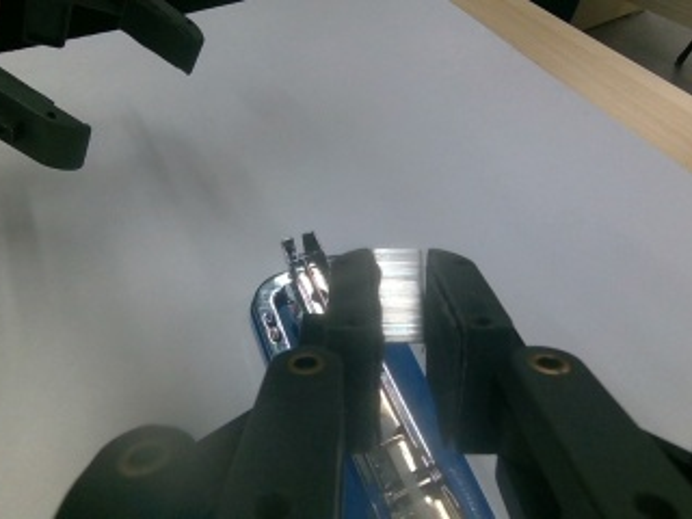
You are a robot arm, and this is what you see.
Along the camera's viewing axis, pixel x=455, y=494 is 14.1 centimeters out.
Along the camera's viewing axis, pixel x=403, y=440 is 15.3 centimeters out.
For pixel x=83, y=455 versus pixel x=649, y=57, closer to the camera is pixel x=83, y=455.
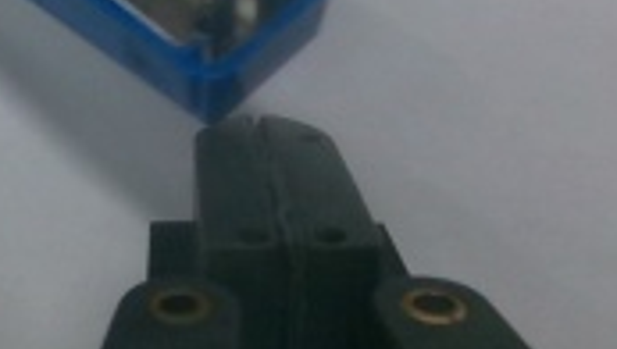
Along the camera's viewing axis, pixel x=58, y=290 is 10.9 centimeters out.
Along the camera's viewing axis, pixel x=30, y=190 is 11.5 centimeters out.
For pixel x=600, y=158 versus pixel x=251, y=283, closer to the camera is pixel x=251, y=283.
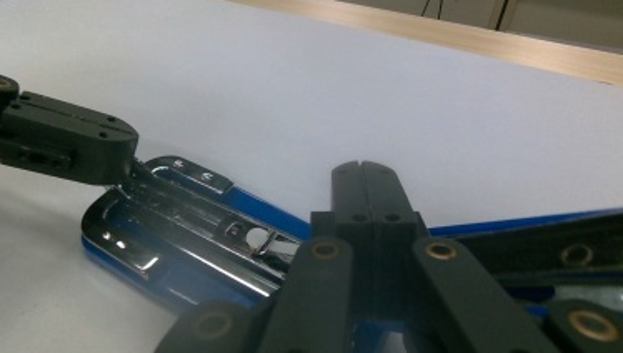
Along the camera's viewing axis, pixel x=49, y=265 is 15.8 centimeters out.
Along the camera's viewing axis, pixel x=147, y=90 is 25.0 centimeters out.
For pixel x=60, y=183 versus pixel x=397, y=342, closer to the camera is pixel x=397, y=342.
